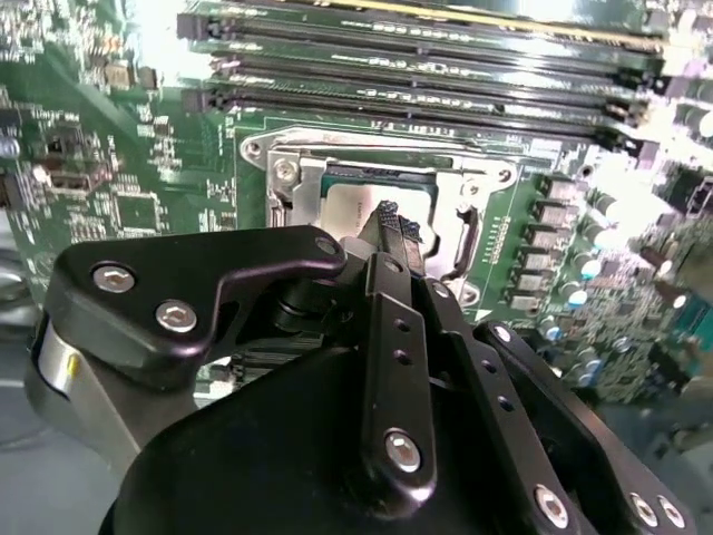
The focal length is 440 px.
Operator: Answer this for the image: the spot at pixel (599, 331) closer to the camera than the spot at pixel (254, 406)?
Robot: No
Operator: Along the viewing direction, how far away is the spot at pixel (389, 104), in m?
Robot: About 0.151 meters
Operator: What is the distance between the spot at pixel (543, 484) and the spot at pixel (389, 104), measured point to point, in m?
Robot: About 0.123 meters
Operator: Need the closer of the spot at pixel (119, 347) and the spot at pixel (606, 66) to the camera.
Robot: The spot at pixel (119, 347)
